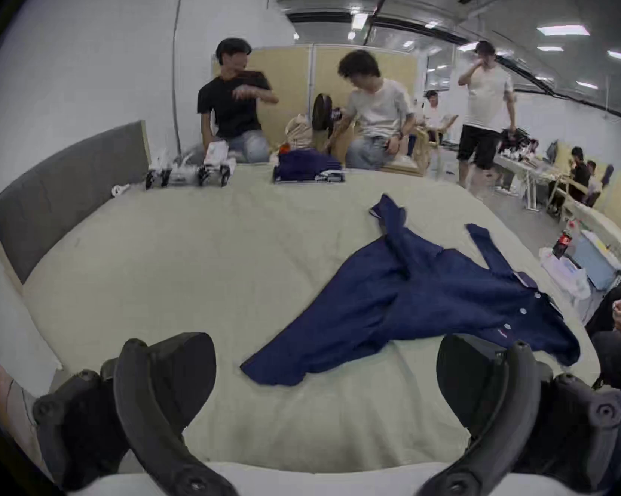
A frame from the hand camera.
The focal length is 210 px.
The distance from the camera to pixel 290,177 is eight hundred eighty-three millimetres.
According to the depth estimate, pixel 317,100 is one thousand five hundred fifty-nine millimetres from the camera.
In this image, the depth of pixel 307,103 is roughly one thousand seven hundred one millimetres.
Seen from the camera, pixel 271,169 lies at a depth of one thousand thirty-three millimetres.
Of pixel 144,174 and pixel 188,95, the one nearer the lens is pixel 144,174.
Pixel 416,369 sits two hundred sixty-eight millimetres from the camera.
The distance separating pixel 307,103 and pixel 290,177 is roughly one thousand three hundred thirty-eight millimetres.
